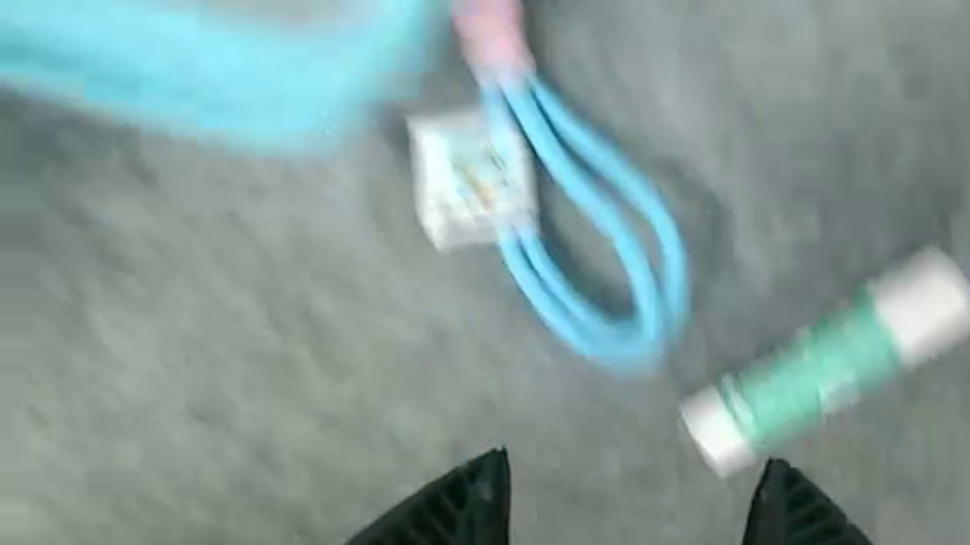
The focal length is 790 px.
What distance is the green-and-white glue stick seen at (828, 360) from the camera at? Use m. 0.232 metres
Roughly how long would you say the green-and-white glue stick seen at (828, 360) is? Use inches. 3.5 inches
